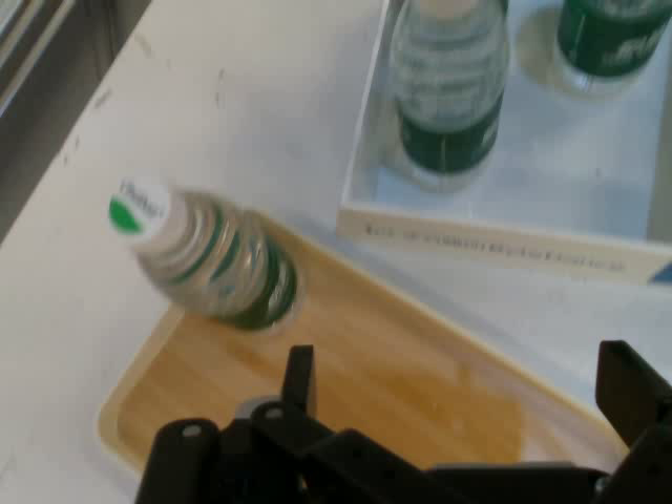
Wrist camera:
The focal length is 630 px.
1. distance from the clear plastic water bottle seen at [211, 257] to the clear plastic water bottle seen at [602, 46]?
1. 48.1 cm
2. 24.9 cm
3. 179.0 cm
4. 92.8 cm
2
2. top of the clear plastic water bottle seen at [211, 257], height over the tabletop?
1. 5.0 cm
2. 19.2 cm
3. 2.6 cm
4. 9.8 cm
2
